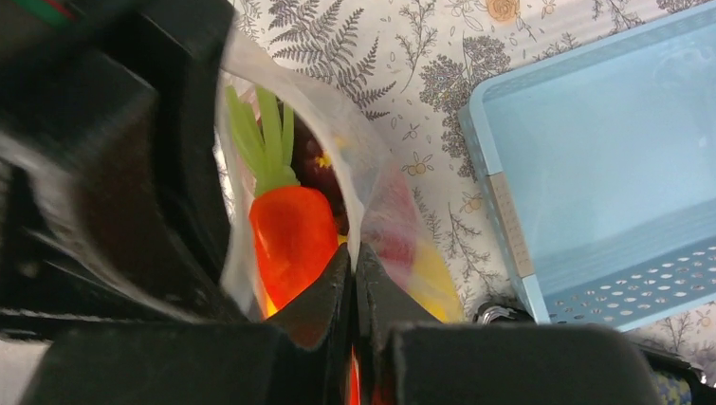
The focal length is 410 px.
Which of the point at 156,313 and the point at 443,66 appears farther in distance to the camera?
the point at 443,66

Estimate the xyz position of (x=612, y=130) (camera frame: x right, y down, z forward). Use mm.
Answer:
(236, -67, 378)

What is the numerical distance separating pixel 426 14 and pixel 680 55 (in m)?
0.239

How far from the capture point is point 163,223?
95mm

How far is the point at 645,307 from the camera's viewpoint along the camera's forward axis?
0.318 metres

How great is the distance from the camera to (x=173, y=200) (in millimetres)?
102

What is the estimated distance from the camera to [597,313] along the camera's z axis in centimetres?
33.2

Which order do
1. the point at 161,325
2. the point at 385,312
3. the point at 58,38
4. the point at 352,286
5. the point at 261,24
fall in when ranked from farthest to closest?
the point at 261,24
the point at 352,286
the point at 385,312
the point at 58,38
the point at 161,325

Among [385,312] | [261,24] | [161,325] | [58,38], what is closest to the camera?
[161,325]

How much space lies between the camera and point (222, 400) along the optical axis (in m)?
0.030

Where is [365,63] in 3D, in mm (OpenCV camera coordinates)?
(7, -127, 371)

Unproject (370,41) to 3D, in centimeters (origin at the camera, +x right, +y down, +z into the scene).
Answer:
(1.1, -14.6, 37.0)

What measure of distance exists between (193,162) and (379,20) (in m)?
0.317

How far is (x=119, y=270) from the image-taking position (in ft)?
0.271

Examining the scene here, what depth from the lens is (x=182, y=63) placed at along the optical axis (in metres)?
0.076

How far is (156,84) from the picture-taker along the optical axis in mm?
80

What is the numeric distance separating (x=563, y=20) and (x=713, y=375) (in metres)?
0.373

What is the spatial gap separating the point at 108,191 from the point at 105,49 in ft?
0.083

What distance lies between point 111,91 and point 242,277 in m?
0.086

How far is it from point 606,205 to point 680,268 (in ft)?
0.256

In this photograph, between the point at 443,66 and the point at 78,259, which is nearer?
the point at 78,259

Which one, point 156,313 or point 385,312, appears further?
point 156,313

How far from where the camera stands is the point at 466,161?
0.379 meters
